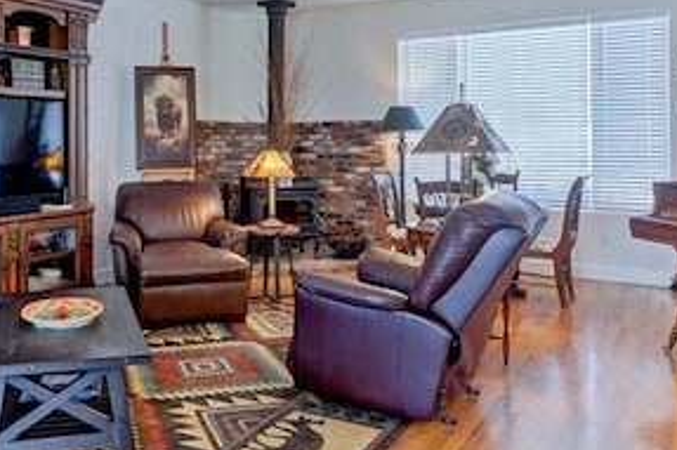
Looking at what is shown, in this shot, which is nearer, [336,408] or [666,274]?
[336,408]

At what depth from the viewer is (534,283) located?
256 inches

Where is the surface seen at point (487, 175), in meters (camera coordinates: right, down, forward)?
(1.23, -0.46, 6.25)

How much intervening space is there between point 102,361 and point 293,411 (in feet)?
3.44

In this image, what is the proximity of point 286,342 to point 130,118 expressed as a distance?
9.74 feet

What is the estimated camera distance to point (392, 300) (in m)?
3.23

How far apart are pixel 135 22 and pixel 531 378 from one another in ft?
14.9

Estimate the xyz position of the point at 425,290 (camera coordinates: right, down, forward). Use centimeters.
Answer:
(36, 28, 321)

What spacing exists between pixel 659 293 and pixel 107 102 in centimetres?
492

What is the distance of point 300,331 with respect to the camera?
136 inches

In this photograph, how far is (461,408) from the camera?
138 inches

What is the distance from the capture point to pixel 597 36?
6495 millimetres

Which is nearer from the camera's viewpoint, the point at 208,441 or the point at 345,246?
the point at 208,441

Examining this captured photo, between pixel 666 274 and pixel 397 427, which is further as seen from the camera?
pixel 666 274

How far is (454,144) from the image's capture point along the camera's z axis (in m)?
5.53

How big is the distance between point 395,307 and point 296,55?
491 centimetres

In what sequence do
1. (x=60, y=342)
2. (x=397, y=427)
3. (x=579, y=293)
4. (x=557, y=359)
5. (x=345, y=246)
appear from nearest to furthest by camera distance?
(x=60, y=342) → (x=397, y=427) → (x=557, y=359) → (x=579, y=293) → (x=345, y=246)

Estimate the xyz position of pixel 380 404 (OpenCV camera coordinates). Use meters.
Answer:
(0.16, 0.79, 3.29)

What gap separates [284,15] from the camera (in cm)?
695

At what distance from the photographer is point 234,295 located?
4.63 meters

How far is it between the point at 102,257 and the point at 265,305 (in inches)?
68.1

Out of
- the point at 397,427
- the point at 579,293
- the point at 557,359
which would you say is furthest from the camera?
the point at 579,293

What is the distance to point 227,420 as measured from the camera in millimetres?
3164
